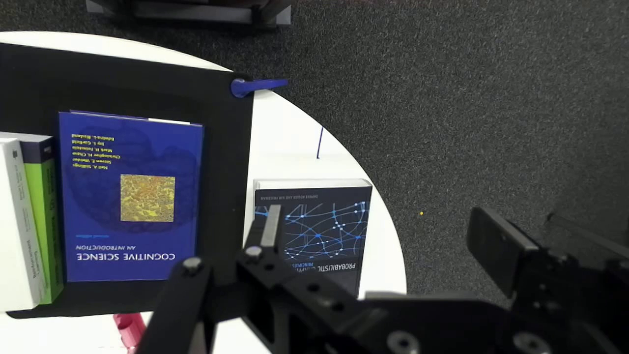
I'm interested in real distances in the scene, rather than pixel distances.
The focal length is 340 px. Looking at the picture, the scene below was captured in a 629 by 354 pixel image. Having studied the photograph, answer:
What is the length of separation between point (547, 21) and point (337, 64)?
38.40 inches

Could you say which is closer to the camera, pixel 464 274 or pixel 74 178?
pixel 74 178

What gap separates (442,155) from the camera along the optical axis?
154.1 cm

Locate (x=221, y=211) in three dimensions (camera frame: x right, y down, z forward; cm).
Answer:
(-15.3, 6.0, 58.6)

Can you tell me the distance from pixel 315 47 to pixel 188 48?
0.449 meters

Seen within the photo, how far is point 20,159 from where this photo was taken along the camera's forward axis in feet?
1.441

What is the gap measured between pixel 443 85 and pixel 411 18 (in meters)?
0.310

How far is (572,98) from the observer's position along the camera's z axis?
5.337 feet

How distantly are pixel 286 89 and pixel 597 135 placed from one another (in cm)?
164.4

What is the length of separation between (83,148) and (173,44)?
31.09 inches

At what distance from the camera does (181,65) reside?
19.70 inches

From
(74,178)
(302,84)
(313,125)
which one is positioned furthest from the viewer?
(302,84)

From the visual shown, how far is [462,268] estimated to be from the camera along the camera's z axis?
179.7cm

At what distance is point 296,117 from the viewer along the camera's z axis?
0.569m

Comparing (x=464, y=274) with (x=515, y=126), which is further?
(x=464, y=274)

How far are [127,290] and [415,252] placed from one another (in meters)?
1.402

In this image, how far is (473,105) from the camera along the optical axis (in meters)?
1.503

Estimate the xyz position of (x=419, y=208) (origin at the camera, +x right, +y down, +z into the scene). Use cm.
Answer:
(52.2, 15.0, 160.0)

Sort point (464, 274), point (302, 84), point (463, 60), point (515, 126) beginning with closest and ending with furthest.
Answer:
point (302, 84) < point (463, 60) < point (515, 126) < point (464, 274)

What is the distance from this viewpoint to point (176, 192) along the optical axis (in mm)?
520

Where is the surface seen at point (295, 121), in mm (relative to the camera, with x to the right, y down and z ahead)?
(-24, -93, 571)

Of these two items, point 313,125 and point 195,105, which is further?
point 313,125

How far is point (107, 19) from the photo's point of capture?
1.058 metres
